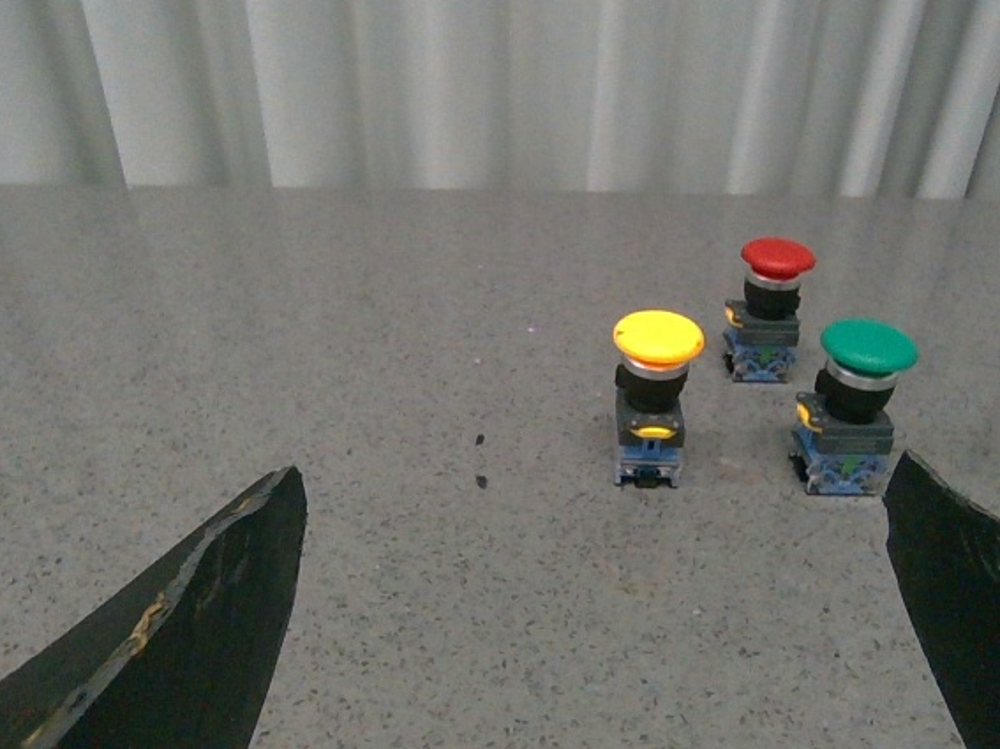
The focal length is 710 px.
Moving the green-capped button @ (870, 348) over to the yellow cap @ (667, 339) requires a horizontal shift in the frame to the left.
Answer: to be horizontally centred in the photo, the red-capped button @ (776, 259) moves left.
